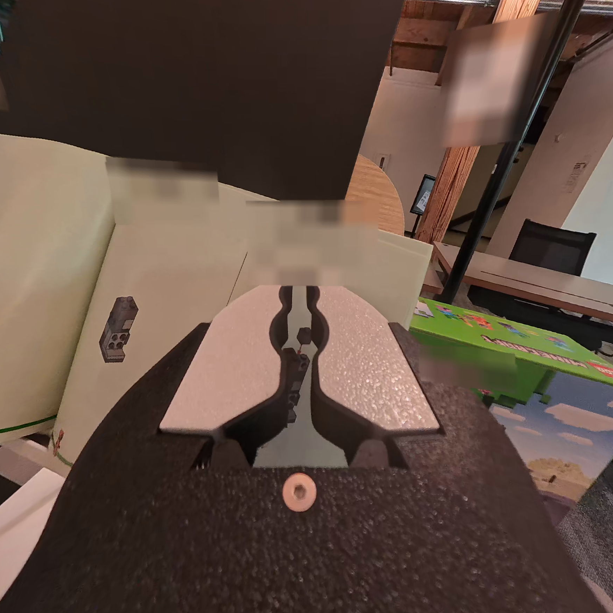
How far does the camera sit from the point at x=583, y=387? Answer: 0.190 metres
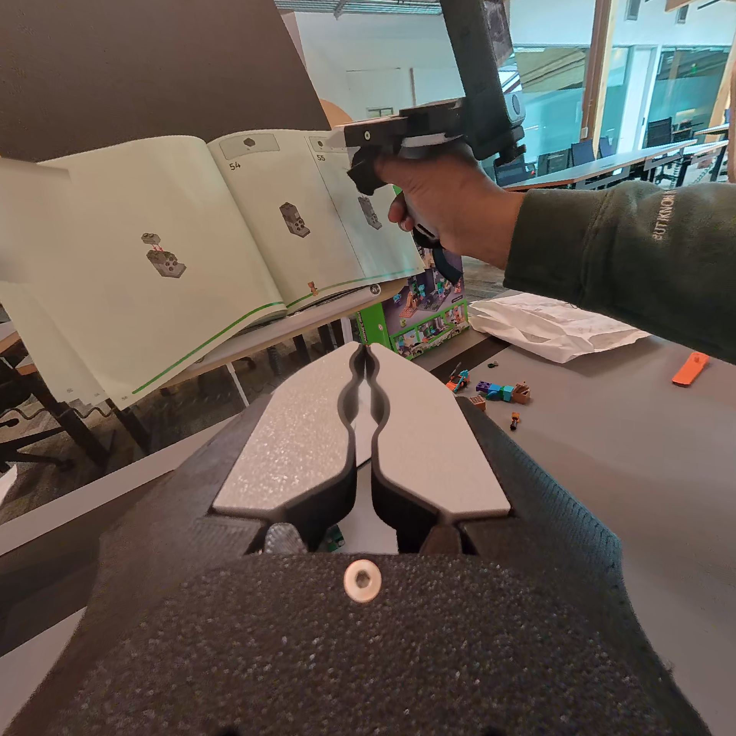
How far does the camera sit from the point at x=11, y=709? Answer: 0.218 metres
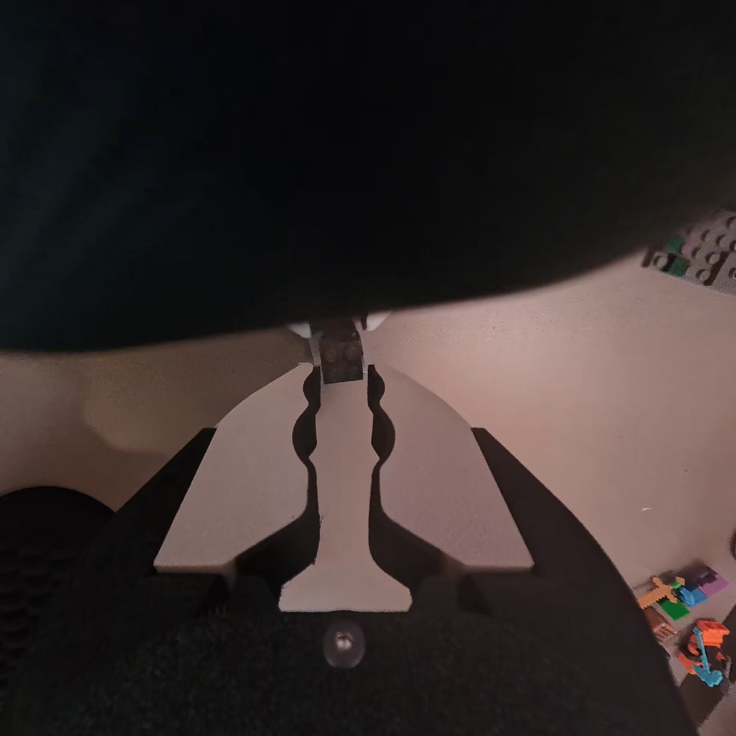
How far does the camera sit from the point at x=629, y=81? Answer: 0.070 metres
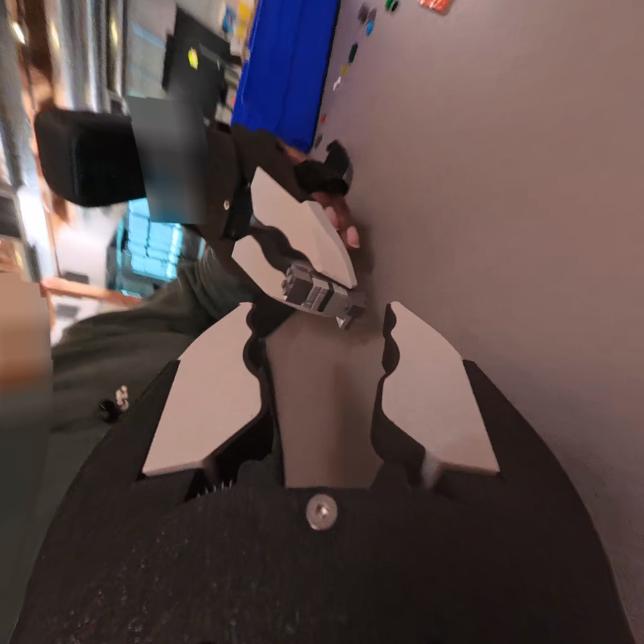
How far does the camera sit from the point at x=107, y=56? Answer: 4.790 metres
